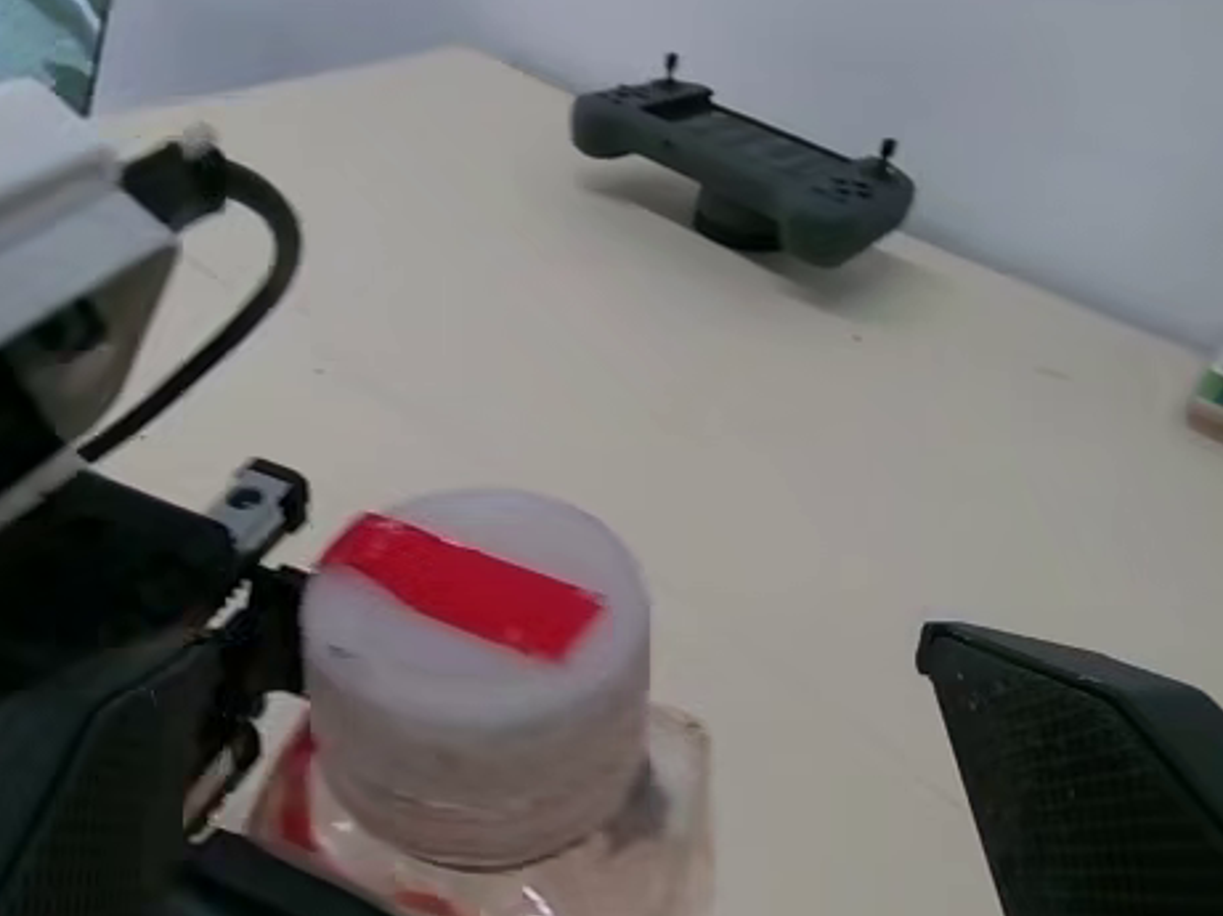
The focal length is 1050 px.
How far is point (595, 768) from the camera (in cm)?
11.5
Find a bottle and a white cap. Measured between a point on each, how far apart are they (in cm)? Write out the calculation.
Bottle: pixel (484, 773), depth: about 11.0 cm
White cap: pixel (476, 683), depth: about 10.8 cm
Gap across the image: about 1.0 cm
Depth gap = 11.0 - 10.8 = 0.2 cm
Straight-line distance = sqrt(gap across the image^2 + depth gap^2) = sqrt(1.0^2 + 0.2^2) = 1.0 cm
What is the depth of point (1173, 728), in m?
0.073
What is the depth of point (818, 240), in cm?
54.1
